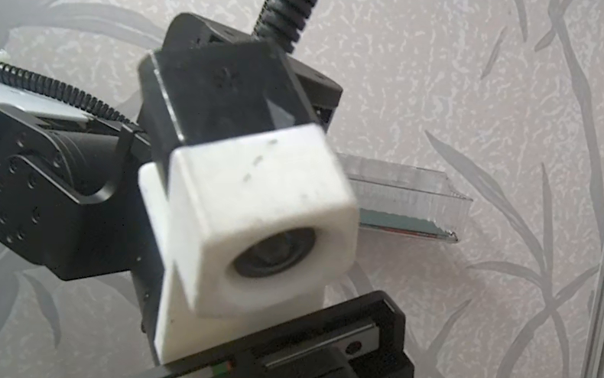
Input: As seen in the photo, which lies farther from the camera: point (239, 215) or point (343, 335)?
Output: Point (343, 335)
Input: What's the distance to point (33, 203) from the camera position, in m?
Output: 0.241m
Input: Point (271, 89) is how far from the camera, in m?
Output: 0.107m
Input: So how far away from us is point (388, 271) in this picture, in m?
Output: 0.746m
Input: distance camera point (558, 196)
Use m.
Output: 0.747m
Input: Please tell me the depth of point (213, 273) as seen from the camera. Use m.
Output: 0.098m
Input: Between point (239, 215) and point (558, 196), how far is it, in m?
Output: 0.770m
